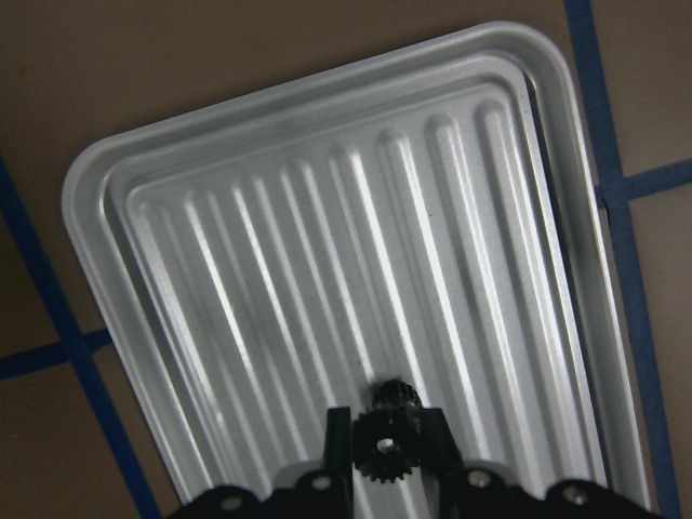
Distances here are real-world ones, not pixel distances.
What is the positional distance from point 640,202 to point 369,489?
0.572ft

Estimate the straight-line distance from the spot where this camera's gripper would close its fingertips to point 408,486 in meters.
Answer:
0.089

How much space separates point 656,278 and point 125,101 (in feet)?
0.765

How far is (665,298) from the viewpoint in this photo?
0.220 m

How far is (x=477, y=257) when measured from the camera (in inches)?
8.37

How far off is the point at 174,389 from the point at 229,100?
0.409ft

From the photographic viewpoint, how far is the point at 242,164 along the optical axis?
0.665ft

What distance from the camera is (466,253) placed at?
212 millimetres

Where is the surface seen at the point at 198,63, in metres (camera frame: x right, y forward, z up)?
(-0.058, 0.195, 0.076)

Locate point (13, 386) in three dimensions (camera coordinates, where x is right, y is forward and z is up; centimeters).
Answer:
(-14.7, 21.9, -5.6)

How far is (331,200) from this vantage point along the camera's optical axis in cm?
20.6

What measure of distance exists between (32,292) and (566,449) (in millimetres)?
246

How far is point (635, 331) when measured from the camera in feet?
0.731

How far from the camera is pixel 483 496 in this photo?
10.7cm

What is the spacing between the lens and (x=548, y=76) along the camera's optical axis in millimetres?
195

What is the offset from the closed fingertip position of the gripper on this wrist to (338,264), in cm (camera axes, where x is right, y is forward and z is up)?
(-1.6, 5.2, 5.6)

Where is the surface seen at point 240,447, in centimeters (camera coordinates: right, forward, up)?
(-4.9, 22.7, -8.5)

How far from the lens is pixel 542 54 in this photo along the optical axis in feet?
0.627

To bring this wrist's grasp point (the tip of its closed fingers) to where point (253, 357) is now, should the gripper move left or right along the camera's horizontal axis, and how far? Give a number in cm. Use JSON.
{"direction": "left", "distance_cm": 5.3}

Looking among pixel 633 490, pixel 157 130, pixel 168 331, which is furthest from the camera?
pixel 633 490

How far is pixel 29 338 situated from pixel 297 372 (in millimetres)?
116

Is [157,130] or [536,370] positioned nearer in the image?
[157,130]

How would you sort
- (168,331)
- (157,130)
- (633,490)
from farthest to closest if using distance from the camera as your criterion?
1. (633,490)
2. (168,331)
3. (157,130)

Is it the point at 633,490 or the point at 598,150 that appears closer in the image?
the point at 598,150

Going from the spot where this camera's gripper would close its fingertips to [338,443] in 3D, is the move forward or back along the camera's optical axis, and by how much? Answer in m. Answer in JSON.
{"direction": "back", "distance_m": 0.025}

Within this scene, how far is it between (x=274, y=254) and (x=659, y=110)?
0.168 metres

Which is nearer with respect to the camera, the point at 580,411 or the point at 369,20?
the point at 369,20
